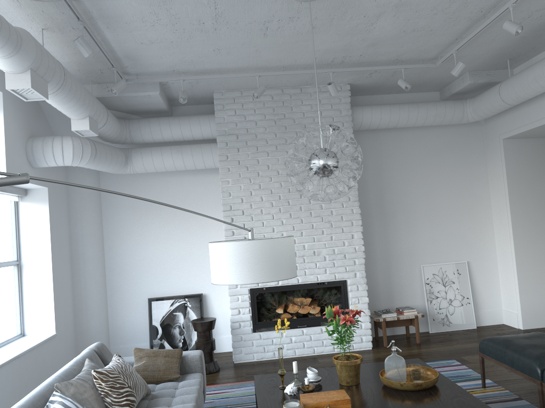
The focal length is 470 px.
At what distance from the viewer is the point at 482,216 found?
21.1 ft

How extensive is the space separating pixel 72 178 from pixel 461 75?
495 cm

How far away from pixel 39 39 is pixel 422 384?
3.92 metres

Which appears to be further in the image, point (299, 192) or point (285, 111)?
point (285, 111)

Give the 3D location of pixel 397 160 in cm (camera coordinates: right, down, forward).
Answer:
(169, -59, 638)

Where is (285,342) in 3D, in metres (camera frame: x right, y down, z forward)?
(0.15, 1.63, 5.52)

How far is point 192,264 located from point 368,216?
2403mm

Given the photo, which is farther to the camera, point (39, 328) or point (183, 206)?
point (183, 206)

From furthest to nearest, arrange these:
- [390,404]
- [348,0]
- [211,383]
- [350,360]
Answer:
[211,383] → [348,0] → [350,360] → [390,404]

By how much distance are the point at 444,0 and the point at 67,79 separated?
3.07 metres

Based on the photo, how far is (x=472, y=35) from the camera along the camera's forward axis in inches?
172

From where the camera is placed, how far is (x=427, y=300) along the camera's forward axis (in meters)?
6.22

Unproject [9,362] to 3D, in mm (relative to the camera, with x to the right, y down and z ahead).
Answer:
(-2215, 1335, 3980)

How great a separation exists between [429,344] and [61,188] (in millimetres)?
4720

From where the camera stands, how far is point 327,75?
213 inches

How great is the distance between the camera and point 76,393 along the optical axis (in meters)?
2.84

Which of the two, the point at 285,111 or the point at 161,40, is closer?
the point at 161,40

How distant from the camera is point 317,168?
10.2ft

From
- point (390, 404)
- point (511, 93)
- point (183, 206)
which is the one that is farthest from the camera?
point (183, 206)

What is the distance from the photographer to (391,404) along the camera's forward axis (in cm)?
283

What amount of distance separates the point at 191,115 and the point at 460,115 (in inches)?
136

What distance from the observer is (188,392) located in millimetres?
3351

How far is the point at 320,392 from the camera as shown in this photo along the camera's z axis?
2.86m
